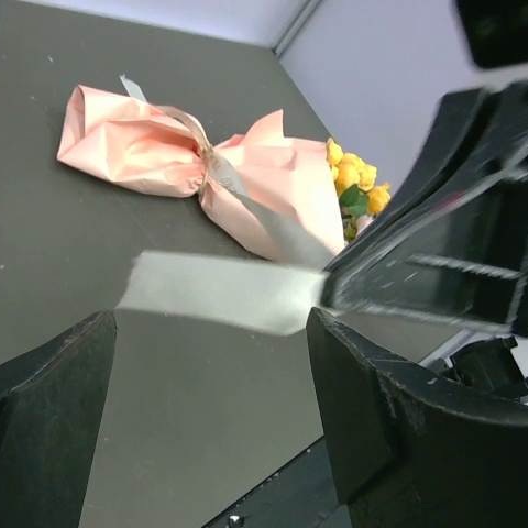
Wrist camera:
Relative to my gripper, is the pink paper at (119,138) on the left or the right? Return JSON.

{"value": "left"}

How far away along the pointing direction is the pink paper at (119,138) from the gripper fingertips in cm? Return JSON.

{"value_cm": 35.7}

